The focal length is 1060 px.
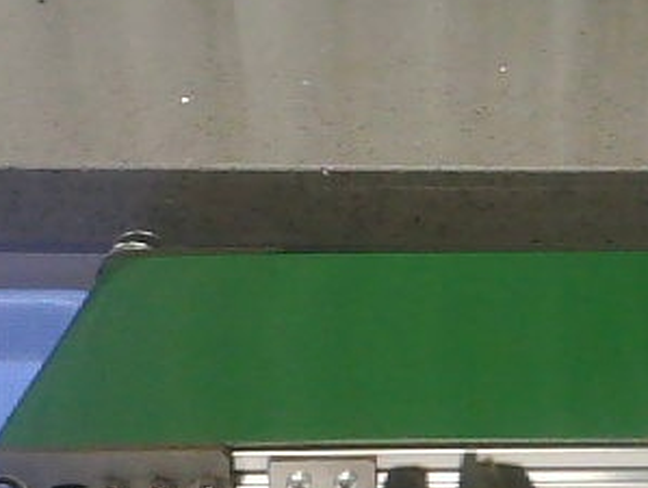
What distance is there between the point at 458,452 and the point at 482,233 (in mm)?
197

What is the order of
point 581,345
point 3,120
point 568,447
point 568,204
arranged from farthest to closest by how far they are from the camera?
point 3,120, point 568,204, point 581,345, point 568,447

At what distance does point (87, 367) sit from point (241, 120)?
8.64 inches

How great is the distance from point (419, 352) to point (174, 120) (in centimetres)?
24.4

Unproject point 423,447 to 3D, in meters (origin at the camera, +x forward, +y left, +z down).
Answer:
(0.330, -0.031, 0.064)

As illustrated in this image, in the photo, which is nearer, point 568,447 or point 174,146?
point 568,447

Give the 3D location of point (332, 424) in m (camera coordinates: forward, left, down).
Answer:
(0.344, -0.003, 0.058)

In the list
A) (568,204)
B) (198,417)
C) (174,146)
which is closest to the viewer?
(198,417)

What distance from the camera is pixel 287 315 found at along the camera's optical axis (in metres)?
0.42

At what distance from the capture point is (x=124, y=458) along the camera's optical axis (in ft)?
1.09

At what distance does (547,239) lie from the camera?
0.50 m

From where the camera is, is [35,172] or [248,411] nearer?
[248,411]

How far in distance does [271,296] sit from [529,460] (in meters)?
0.14

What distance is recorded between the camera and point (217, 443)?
0.34 meters

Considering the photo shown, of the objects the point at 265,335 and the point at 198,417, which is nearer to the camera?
the point at 198,417

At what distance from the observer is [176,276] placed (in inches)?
17.85

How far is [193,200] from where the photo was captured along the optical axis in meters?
0.51

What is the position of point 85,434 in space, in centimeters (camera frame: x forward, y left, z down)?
(34.6, 7.4, 6.0)

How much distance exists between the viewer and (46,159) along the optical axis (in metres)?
0.52

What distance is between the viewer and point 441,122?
22.10 inches

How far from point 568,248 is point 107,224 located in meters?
0.22

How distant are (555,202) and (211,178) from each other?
0.531ft

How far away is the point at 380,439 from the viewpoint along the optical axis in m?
0.33
